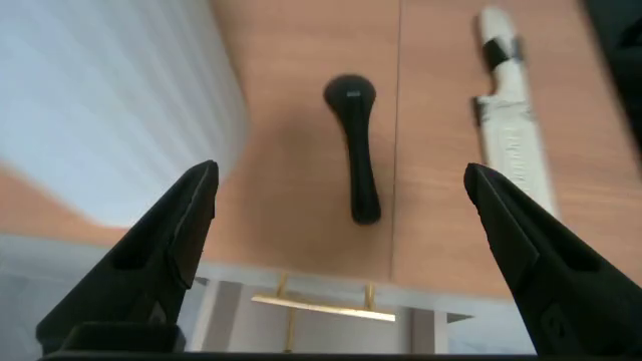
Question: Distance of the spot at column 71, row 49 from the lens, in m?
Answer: 0.137 meters

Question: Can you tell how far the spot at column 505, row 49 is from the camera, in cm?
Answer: 36.8 centimeters

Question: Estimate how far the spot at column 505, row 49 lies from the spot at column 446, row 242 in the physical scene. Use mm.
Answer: 245 millimeters

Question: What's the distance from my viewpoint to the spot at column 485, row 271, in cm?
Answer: 25.9 centimeters

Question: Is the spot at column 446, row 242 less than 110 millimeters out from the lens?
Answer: No

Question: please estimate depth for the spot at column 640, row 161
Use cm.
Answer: 31.0 centimeters

